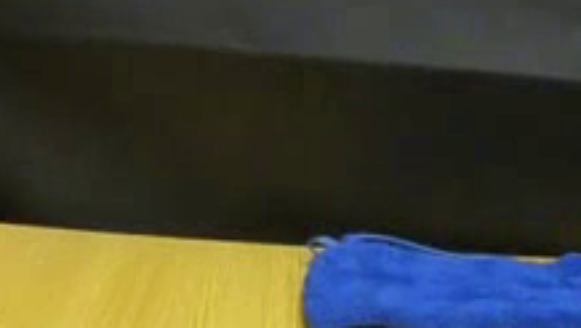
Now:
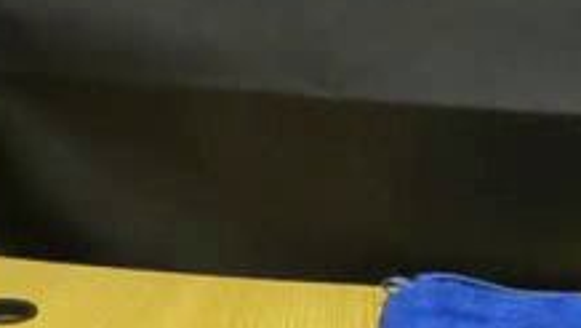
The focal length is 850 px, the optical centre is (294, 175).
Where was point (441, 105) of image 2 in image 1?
[368, 63]
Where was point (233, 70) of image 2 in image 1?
[156, 26]
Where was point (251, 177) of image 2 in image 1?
[174, 135]
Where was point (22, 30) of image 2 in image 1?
out of view
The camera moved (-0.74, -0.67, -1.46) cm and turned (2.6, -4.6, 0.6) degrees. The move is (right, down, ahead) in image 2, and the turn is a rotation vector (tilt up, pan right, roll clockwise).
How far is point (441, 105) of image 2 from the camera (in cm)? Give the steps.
In image 1: (368, 63)
Lens distortion: too large to triangulate
Estimated depth ≈ 70.7 cm
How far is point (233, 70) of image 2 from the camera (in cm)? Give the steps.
In image 1: (156, 26)
Lens distortion: too large to triangulate
Estimated depth ≈ 73.4 cm
